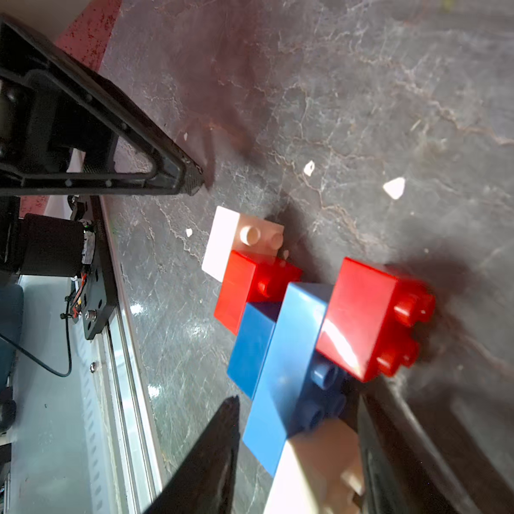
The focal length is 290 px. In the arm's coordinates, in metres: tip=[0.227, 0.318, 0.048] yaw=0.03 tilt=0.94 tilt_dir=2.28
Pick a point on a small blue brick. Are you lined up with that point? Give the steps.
Small blue brick: pixel (255, 343)
Spot straight below the gripper: (314, 410)
Error right in the image ≈ -0.024 m
Error up in the image ≈ 0.021 m
Image right, in the arm's axes = (cos(yaw), sin(yaw)) = (cos(0.03), sin(0.03)) = (1.000, 0.030)
Image up, in the arm's axes = (-sin(yaw), cos(yaw)) = (-0.030, 1.000)
Move = error right * image right + error up * image up = -0.024 * (1.000, 0.030) + 0.021 * (-0.030, 1.000) = (-0.025, 0.020) m
Target = tip + move = (0.227, 0.318) + (-0.025, 0.020) = (0.202, 0.338) m
Distance to move = sqrt((-0.025)^2 + 0.020^2) = 0.032 m
Lined up (within 0.02 m)? 0.032 >= 0.02, so no
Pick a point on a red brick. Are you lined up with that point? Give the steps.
Red brick: pixel (244, 285)
Spot straight below the gripper: (314, 410)
Error right in the image ≈ -0.032 m
Error up in the image ≈ 0.043 m
Image right, in the arm's axes = (cos(yaw), sin(yaw)) = (cos(0.03), sin(0.03)) = (1.000, 0.030)
Image up, in the arm's axes = (-sin(yaw), cos(yaw)) = (-0.030, 1.000)
Move = error right * image right + error up * image up = -0.032 * (1.000, 0.030) + 0.043 * (-0.030, 1.000) = (-0.033, 0.042) m
Target = tip + move = (0.227, 0.318) + (-0.033, 0.042) = (0.194, 0.360) m
Distance to move = sqrt((-0.033)^2 + 0.042^2) = 0.053 m
Lined up (within 0.02 m)? 0.053 >= 0.02, so no
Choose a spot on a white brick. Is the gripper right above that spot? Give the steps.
White brick: pixel (227, 236)
Spot straight below the gripper: (314, 410)
Error right in the image ≈ -0.043 m
Error up in the image ≈ 0.065 m
Image right, in the arm's axes = (cos(yaw), sin(yaw)) = (cos(0.03), sin(0.03)) = (1.000, 0.030)
Image up, in the arm's axes = (-sin(yaw), cos(yaw)) = (-0.030, 1.000)
Move = error right * image right + error up * image up = -0.043 * (1.000, 0.030) + 0.065 * (-0.030, 1.000) = (-0.045, 0.064) m
Target = tip + move = (0.227, 0.318) + (-0.045, 0.064) = (0.182, 0.382) m
Distance to move = sqrt((-0.045)^2 + 0.064^2) = 0.078 m
Lined up (within 0.02 m)? 0.078 >= 0.02, so no
